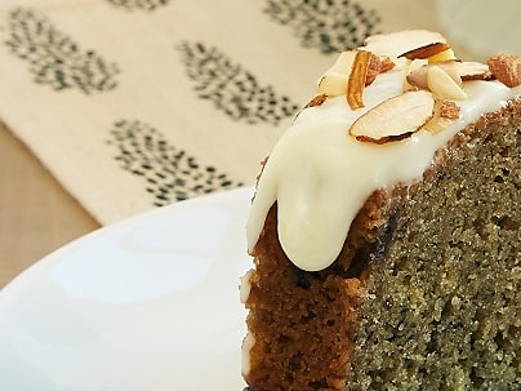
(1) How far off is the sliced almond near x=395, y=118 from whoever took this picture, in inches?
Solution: 21.7 in
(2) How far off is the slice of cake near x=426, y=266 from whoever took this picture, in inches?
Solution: 21.9 in
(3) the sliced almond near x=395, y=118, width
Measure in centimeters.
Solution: 0.9 cm
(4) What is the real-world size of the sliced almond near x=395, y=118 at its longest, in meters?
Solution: 0.019 m
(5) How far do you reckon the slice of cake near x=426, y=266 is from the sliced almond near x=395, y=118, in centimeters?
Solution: 3.3 cm
